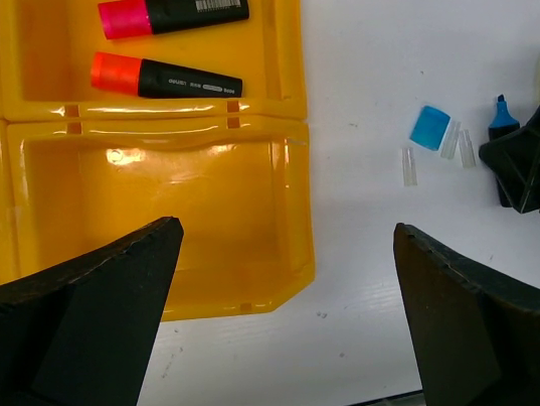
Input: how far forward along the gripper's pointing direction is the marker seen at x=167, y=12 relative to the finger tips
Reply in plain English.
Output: Moving straight along its axis, the tool tip reaches the level of the marker seen at x=167, y=12 after 18.9 centimeters.
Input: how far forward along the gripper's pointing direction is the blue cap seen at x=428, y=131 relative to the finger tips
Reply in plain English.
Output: Moving straight along its axis, the tool tip reaches the level of the blue cap seen at x=428, y=131 after 16.9 centimeters.
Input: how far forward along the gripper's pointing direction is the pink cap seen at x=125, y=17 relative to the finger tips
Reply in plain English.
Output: Moving straight along its axis, the tool tip reaches the level of the pink cap seen at x=125, y=17 after 18.2 centimeters.
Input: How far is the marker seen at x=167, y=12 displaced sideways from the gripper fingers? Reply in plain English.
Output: Lining my fingers up with the marker seen at x=167, y=12 takes a sideways move of 9.1 centimeters left.
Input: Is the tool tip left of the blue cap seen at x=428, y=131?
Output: Yep.
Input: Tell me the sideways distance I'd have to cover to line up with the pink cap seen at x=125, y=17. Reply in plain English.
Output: Compared with the fingertips, the pink cap seen at x=125, y=17 sits off to the side by 11.9 centimeters left.
